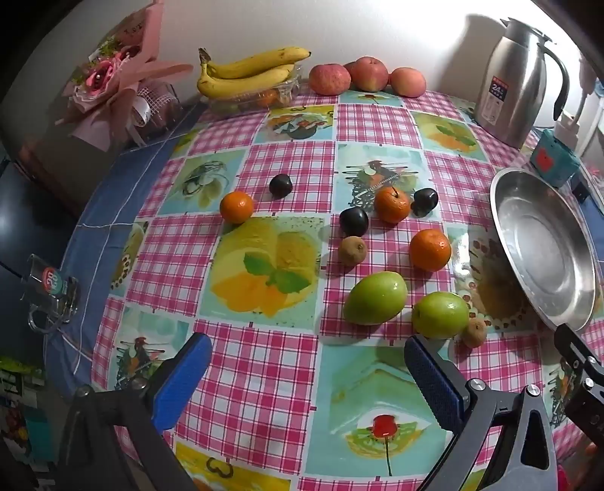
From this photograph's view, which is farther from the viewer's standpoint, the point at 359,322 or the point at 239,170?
the point at 239,170

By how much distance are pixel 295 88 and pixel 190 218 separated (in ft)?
0.967

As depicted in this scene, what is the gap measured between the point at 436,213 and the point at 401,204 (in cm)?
5.8

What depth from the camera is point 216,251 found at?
0.238 m

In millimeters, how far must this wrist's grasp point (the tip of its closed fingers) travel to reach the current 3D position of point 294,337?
66

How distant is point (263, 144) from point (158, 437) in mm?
345

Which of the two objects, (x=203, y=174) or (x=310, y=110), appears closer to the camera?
(x=203, y=174)

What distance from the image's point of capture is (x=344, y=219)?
21.3 cm

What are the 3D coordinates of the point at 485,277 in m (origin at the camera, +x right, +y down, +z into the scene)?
(0.186, 0.012, 0.188)

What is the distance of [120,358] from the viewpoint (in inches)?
7.64

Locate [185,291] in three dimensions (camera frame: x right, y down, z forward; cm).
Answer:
(-12.8, 2.8, 22.3)

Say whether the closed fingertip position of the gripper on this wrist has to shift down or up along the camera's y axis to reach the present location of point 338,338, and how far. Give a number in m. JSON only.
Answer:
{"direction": "down", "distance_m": 0.026}

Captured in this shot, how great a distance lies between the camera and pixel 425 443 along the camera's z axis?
13.0 centimetres

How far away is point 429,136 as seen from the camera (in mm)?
275

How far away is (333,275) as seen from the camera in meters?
0.211

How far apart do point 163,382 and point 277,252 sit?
6.85 inches

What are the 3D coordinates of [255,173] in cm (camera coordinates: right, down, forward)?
(-6.6, -12.0, 28.1)

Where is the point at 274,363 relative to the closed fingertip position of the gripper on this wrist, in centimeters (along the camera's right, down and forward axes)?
(-2.6, 4.7, 5.1)

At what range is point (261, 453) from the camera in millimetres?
142

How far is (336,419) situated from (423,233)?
171 millimetres

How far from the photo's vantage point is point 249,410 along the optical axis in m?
0.162

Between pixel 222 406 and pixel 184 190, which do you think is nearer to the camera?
pixel 222 406

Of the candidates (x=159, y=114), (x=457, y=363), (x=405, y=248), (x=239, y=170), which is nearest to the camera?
(x=457, y=363)

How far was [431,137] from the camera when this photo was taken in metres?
0.274

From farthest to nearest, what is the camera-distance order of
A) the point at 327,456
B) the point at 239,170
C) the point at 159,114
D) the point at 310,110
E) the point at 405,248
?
the point at 159,114 > the point at 310,110 > the point at 239,170 > the point at 405,248 > the point at 327,456

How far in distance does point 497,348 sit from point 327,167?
0.280m

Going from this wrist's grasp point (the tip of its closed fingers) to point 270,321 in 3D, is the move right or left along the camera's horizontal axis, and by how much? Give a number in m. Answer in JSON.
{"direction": "left", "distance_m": 0.031}
